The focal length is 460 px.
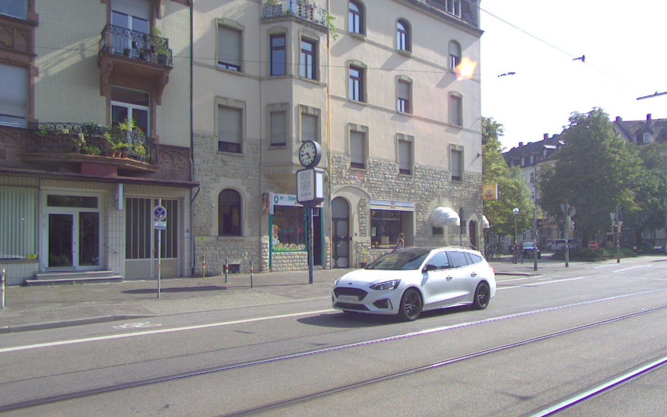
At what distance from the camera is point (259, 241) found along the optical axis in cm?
2023

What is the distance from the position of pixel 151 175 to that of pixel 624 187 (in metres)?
41.5

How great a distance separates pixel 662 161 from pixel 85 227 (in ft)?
217

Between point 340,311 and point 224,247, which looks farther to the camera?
point 224,247

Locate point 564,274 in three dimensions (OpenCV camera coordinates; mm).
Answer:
(10225, 2873, 21163)

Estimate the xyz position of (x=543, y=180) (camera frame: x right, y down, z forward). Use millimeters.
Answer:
(21628, -2683, 49541)

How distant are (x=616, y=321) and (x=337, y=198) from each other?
53.4ft

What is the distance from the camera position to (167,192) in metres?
17.9

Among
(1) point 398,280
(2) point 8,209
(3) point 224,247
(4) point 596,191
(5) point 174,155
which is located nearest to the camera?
(1) point 398,280

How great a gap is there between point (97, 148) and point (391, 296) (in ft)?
40.8

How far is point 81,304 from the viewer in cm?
1026

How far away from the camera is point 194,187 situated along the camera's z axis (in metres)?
18.4

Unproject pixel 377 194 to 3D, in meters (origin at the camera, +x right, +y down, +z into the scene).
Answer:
(2.39, -0.71, 25.63)

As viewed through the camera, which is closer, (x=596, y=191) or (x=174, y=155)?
(x=174, y=155)

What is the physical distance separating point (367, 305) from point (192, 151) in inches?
467

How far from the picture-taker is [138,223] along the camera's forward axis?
56.1ft

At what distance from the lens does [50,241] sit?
17.8 meters

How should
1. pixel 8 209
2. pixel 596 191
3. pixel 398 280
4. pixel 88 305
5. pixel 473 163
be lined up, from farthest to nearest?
pixel 596 191 → pixel 473 163 → pixel 8 209 → pixel 88 305 → pixel 398 280

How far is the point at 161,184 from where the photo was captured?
57.5 ft

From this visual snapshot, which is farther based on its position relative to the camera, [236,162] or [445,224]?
[445,224]

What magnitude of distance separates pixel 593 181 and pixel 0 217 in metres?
46.8

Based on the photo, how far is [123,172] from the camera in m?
16.6

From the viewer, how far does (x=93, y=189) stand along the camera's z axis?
1638 centimetres
